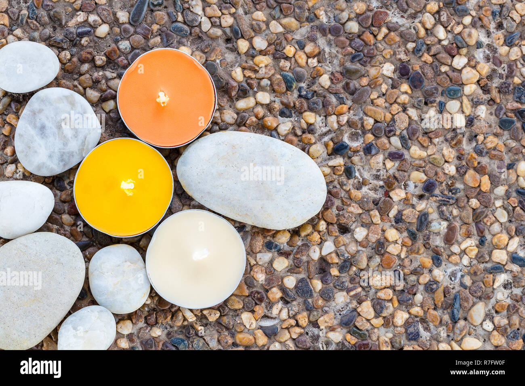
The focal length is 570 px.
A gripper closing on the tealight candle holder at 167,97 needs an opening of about 3.8 centimeters.
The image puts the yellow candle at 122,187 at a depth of 21.4 centimeters.
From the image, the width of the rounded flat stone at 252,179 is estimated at 3.4 centimeters.
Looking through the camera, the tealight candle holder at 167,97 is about 21.7 centimeters away.
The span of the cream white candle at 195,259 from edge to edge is 3.8 centimeters.
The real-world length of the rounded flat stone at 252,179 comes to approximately 5.9 centimeters.
